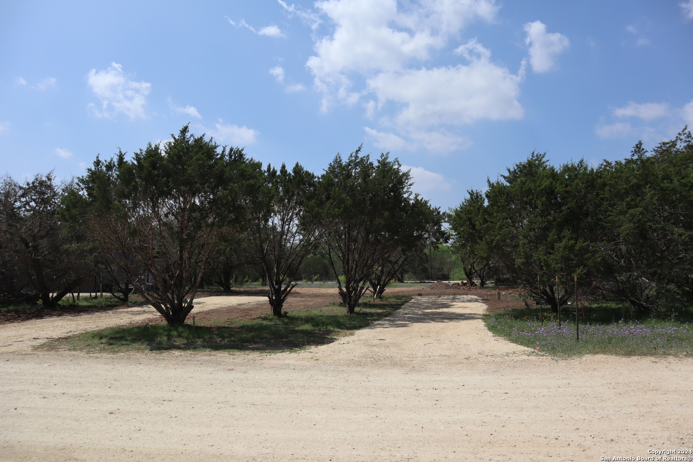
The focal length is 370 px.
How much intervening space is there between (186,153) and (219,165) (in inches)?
49.4

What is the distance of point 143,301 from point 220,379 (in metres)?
22.1

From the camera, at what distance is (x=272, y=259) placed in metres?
16.8

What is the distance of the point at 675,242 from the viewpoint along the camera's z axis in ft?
40.5

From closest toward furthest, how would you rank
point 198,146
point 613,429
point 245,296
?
point 613,429 → point 198,146 → point 245,296

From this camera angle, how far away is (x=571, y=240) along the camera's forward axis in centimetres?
1299

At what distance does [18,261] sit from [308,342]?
17755 mm

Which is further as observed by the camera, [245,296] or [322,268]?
[322,268]

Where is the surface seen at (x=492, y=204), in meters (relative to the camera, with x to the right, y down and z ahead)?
(6.81, -1.23, 17.22)

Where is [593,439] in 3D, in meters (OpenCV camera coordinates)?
(2.75, 2.32, 4.11)

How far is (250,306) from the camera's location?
23.2 metres

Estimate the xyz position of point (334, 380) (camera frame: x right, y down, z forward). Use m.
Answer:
(-0.22, 2.75, 6.81)

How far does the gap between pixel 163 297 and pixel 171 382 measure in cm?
662

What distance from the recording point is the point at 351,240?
18469mm

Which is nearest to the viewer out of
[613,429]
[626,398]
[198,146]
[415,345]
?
[613,429]

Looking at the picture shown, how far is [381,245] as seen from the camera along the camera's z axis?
18.2 meters

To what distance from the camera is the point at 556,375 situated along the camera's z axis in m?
6.88

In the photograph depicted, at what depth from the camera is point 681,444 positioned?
13.0 feet

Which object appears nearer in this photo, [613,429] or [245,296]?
[613,429]

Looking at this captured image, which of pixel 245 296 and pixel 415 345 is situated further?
pixel 245 296

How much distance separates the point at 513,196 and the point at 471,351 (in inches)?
318

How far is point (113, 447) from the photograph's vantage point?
403 centimetres

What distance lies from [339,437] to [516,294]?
26634 mm
